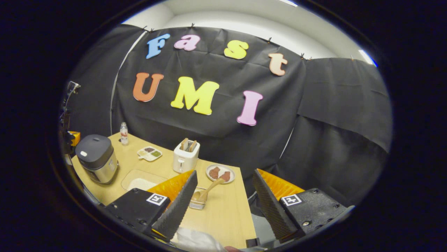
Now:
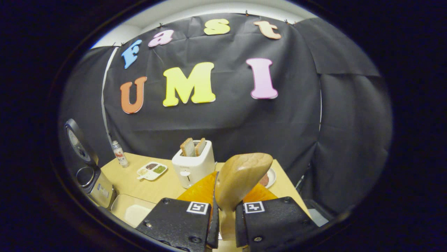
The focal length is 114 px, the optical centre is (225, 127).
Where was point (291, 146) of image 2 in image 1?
[253, 161]
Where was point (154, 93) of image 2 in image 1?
[166, 92]
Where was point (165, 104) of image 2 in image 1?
[172, 104]
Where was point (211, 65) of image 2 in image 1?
[217, 86]
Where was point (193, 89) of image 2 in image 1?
[197, 101]
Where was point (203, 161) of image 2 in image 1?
[193, 156]
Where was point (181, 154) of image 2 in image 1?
[179, 147]
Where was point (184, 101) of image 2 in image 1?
[187, 108]
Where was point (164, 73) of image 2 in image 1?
[179, 79]
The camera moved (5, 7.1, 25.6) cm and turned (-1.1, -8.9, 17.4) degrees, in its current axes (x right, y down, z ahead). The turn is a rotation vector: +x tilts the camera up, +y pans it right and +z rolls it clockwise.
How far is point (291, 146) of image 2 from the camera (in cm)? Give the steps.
In image 1: (253, 161)
Lens distortion: too large to triangulate
Depth by eye ≈ 68.9 cm
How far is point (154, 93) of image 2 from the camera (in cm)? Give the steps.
In image 1: (166, 92)
Lens distortion: too large to triangulate
Depth by eye ≈ 66.4 cm
